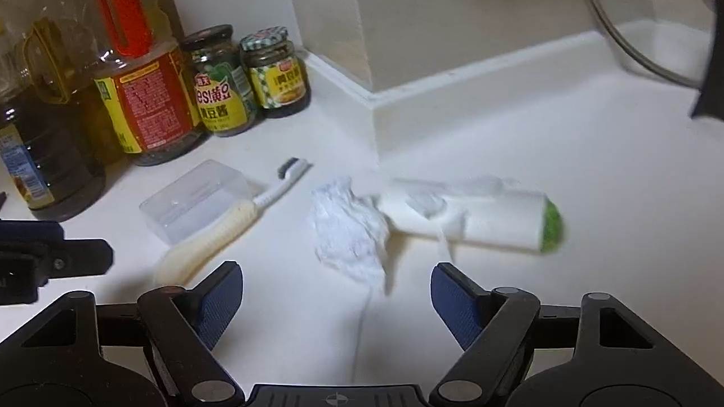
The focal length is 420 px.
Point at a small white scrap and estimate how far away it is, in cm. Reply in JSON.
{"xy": [351, 230], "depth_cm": 25.5}
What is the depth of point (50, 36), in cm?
37.9
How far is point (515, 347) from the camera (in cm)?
6.8
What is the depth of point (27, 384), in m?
0.049
